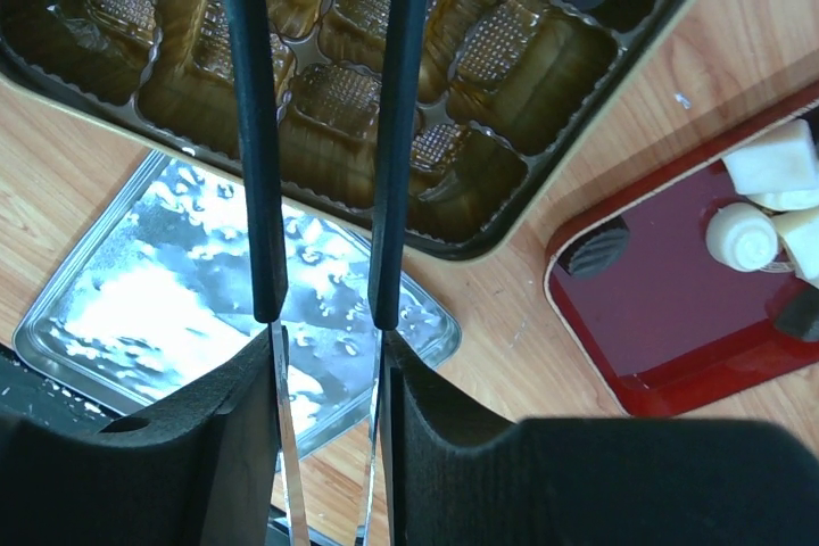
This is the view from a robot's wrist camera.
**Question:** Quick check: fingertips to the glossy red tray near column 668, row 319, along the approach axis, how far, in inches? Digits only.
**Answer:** 3

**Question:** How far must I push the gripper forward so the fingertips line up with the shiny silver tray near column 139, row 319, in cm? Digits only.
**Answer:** 7

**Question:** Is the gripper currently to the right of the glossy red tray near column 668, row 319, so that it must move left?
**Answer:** No.

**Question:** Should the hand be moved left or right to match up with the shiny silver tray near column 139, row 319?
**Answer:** left

